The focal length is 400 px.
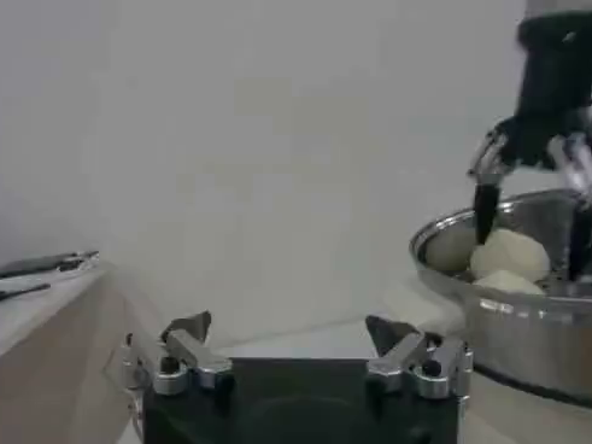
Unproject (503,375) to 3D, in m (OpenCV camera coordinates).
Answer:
(0.147, 0.110, 0.292)

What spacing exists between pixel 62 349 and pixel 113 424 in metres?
0.192

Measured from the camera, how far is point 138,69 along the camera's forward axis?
0.642 m

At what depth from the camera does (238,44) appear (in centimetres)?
63.2

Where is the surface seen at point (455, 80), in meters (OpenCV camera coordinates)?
(0.249, -0.223, 0.641)

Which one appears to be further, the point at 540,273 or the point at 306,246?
the point at 306,246

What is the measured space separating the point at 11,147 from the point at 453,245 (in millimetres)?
736

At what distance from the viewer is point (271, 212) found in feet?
2.290

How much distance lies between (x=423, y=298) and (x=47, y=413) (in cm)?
85.1

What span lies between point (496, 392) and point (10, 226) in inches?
31.57

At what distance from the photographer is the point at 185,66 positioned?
641 millimetres

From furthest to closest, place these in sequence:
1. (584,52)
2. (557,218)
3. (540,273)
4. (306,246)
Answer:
(306,246)
(557,218)
(540,273)
(584,52)

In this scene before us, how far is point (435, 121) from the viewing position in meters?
0.657

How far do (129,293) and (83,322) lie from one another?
0.114m

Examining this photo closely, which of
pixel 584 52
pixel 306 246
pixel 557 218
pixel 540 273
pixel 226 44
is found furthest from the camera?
pixel 306 246

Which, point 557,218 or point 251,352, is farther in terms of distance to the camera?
point 251,352

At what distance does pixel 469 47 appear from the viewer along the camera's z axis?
62.8 centimetres

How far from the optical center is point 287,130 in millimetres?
664

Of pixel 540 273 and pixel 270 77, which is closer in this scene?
pixel 540 273

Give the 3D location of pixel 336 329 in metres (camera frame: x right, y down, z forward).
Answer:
(0.072, 0.193, 0.716)

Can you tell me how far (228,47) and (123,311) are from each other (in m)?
0.519

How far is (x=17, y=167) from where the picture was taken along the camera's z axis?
2.234 ft

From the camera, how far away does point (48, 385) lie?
0.783m
